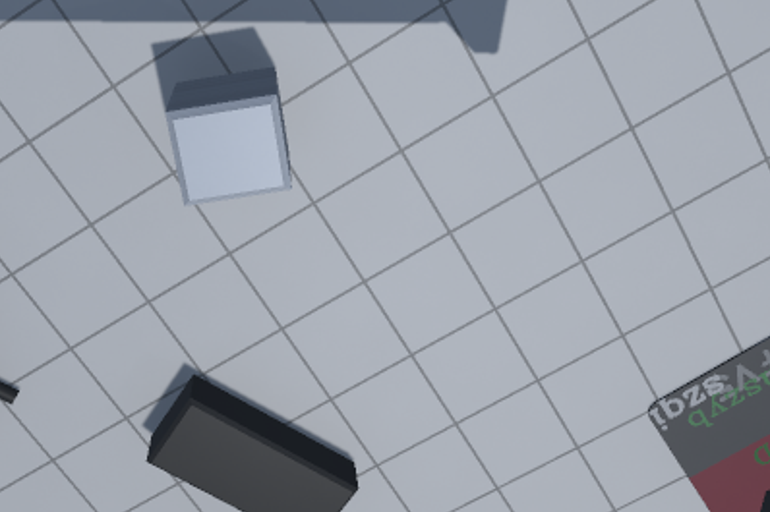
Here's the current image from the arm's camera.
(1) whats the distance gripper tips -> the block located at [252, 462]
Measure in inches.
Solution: about 4.7 in
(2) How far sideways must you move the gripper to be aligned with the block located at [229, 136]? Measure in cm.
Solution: 1.1 cm to the left
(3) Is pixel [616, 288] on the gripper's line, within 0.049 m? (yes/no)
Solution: no
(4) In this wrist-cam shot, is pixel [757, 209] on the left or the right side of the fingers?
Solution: right
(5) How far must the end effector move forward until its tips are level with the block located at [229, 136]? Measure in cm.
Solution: about 8.8 cm
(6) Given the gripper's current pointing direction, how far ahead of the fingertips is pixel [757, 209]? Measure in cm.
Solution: about 12.0 cm
